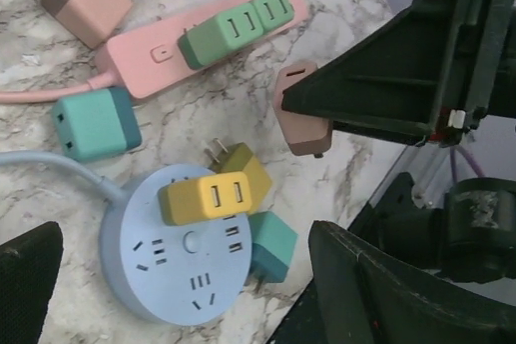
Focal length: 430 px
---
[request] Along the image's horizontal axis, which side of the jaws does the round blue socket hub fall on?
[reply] left
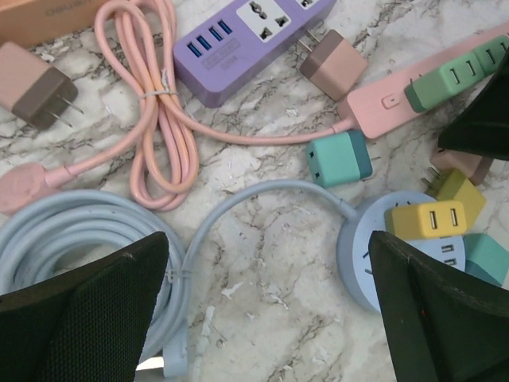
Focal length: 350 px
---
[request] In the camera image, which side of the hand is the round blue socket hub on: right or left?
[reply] right
